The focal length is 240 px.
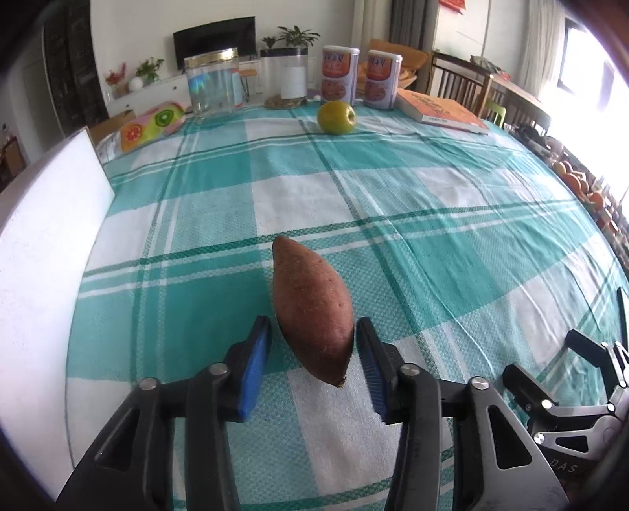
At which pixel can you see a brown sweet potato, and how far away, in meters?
(312,310), 0.093 meters

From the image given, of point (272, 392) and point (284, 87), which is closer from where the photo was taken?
point (272, 392)

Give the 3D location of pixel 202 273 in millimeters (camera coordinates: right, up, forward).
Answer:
(-76, -9, 157)

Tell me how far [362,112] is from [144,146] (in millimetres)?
375

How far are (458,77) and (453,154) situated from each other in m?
1.985

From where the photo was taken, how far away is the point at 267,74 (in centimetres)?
31.7

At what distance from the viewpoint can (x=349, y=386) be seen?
0.116 m

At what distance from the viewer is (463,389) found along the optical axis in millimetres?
65

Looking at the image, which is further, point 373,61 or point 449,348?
point 373,61

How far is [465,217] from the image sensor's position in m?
0.202

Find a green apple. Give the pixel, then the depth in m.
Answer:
(336, 117), 0.262 m

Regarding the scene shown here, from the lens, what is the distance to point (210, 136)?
29.5cm

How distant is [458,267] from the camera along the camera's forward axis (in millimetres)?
165

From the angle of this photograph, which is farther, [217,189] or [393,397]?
[217,189]

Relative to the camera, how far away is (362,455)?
92mm

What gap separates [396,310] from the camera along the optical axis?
0.470 ft

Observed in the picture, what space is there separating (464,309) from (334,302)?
0.110 m

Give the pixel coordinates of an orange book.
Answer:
(440, 112)

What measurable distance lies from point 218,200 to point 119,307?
0.413 feet

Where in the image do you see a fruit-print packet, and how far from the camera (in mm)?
(151,124), 282 mm

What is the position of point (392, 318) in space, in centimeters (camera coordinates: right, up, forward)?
(5.0, -3.6, 14.0)

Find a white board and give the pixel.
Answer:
(43, 244)
